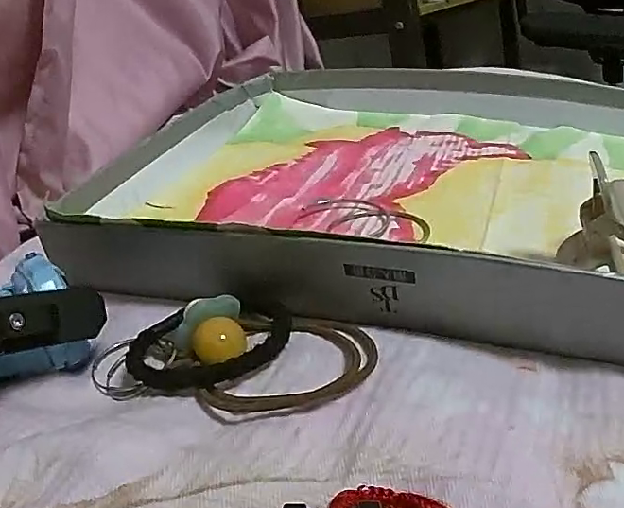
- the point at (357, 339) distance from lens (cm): 18
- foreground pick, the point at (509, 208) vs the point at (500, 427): point at (500, 427)
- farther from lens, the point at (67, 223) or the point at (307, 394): point at (67, 223)
